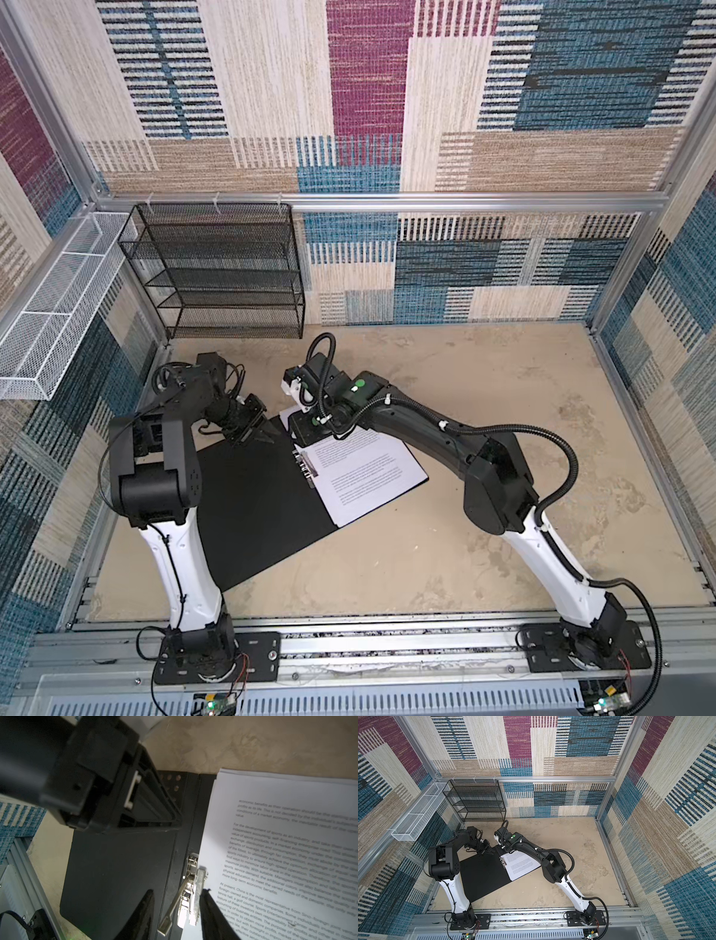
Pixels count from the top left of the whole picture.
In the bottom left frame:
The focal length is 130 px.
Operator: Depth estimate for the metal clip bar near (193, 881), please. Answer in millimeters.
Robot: 177 mm
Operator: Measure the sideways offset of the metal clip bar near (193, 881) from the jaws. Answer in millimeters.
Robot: 25 mm right
